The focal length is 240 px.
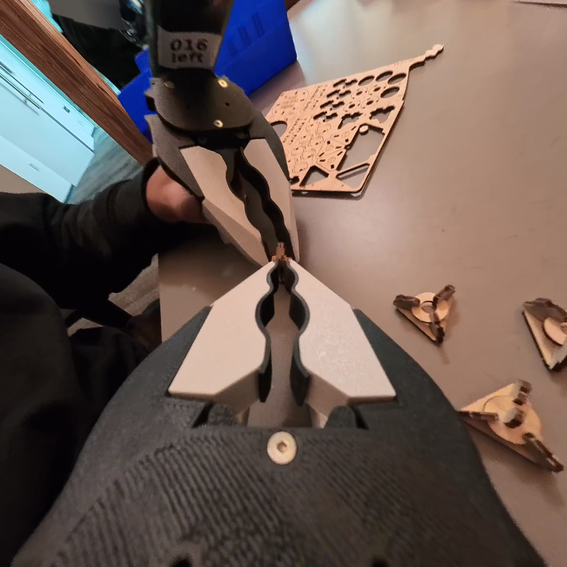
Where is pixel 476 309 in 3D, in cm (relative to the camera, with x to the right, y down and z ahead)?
(10.6, 1.4, 13.0)

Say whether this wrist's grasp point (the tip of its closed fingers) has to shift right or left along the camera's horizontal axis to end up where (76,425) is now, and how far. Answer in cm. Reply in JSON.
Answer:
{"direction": "left", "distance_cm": 17.6}

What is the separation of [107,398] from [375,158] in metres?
0.338

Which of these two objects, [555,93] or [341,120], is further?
[341,120]

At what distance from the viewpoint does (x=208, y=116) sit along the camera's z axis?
6.77 inches

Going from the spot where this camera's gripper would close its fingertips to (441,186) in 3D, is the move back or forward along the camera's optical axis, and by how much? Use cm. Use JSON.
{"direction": "forward", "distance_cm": 2.0}

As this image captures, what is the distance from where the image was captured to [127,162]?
9.600ft

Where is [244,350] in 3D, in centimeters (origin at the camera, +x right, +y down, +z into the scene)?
(-1.2, 2.2, 7.6)

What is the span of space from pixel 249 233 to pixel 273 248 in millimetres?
52

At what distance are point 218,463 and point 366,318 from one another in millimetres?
65

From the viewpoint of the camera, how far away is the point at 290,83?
35.6 cm

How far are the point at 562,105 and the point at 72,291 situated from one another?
537 mm

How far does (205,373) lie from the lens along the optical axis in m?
0.069

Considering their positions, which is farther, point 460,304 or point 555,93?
point 555,93

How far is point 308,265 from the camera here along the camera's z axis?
0.193 meters

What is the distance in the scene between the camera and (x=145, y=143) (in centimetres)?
158.6

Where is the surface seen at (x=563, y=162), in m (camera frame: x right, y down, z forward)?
(0.169, -0.073, 0.144)

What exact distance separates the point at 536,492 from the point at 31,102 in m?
5.781

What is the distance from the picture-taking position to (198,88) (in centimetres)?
17.6

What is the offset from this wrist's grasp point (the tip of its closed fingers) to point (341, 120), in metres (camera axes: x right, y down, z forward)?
(0.062, -0.160, 0.102)

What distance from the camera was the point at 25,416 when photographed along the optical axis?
18.4cm

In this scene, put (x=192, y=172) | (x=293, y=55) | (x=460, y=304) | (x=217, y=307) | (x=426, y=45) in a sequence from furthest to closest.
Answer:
(x=293, y=55)
(x=426, y=45)
(x=192, y=172)
(x=460, y=304)
(x=217, y=307)

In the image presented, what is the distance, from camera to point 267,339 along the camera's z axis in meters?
0.081

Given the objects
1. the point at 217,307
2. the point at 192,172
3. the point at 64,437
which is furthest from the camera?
the point at 64,437

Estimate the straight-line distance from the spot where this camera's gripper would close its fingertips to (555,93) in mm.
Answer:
223

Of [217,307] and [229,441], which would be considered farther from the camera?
[217,307]

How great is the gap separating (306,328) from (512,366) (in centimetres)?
10.7
